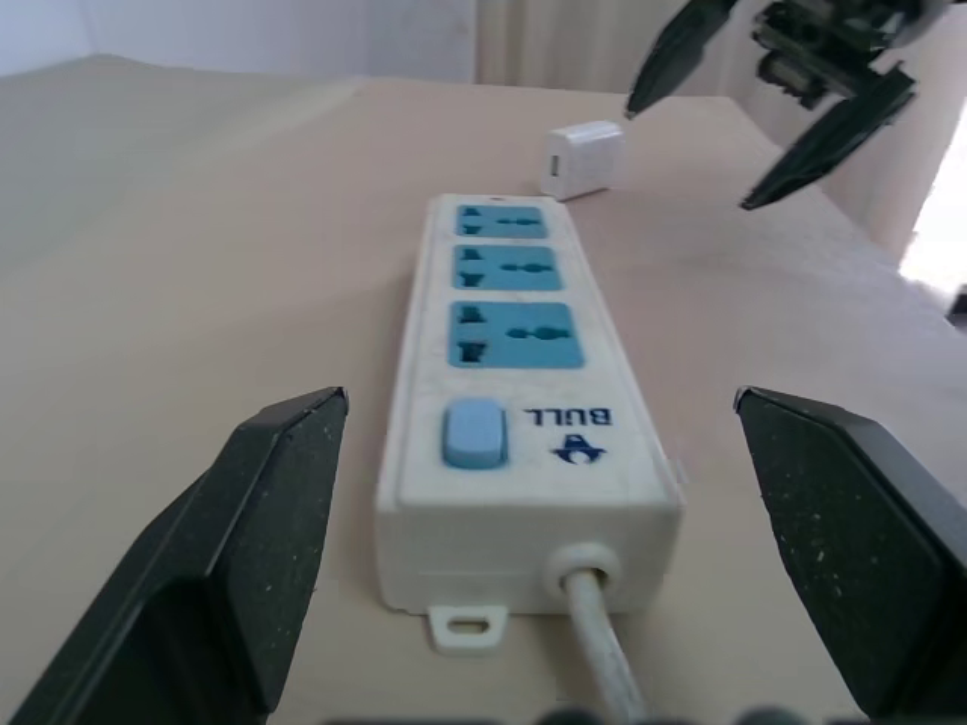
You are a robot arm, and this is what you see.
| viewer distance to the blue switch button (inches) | 4.8 |
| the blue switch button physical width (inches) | 0.5 |
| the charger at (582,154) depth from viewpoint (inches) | 13.0 |
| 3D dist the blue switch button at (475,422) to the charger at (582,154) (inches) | 9.9 |
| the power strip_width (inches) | 2.2 |
